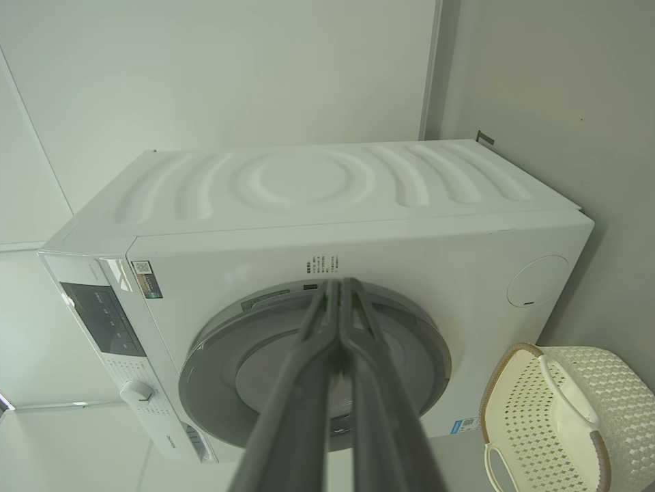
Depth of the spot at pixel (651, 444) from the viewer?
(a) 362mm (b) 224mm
a
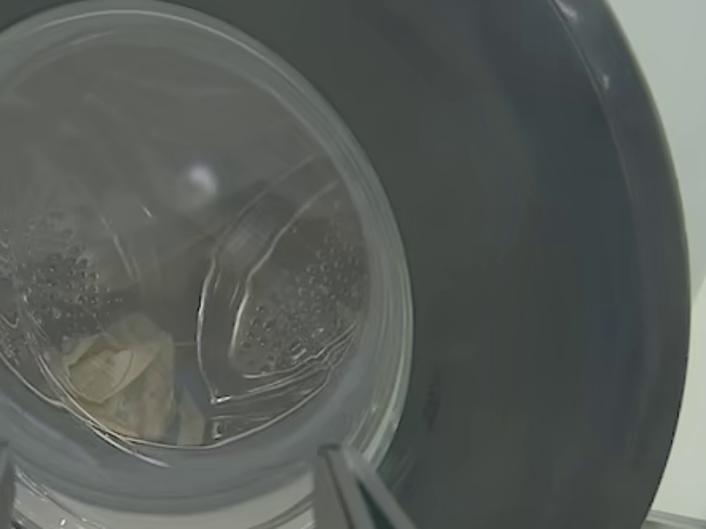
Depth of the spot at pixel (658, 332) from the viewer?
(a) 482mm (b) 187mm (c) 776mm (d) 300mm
d
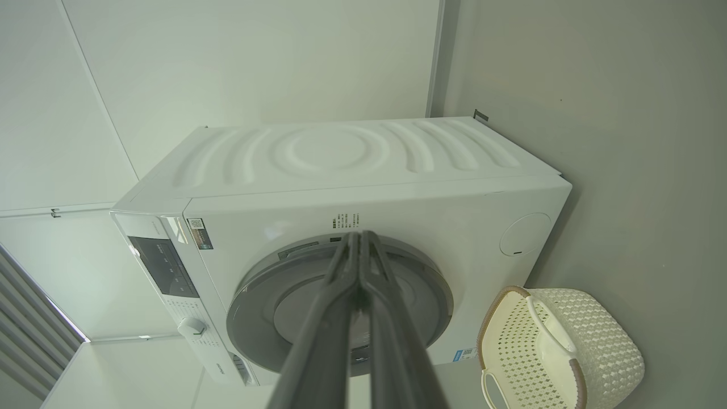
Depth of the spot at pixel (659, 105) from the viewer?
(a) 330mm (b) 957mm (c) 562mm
a
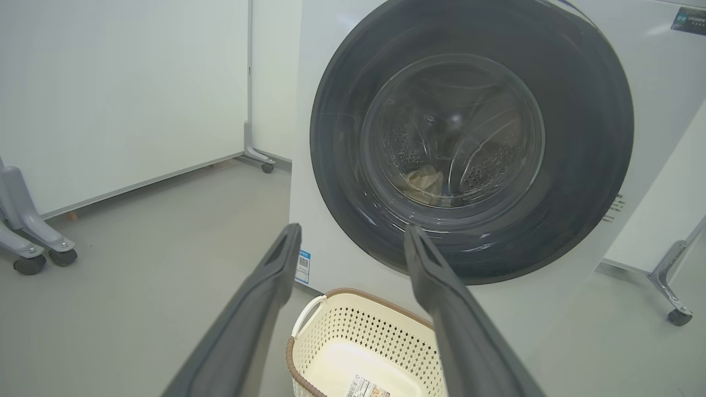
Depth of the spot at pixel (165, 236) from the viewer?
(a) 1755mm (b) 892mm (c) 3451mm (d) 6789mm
b
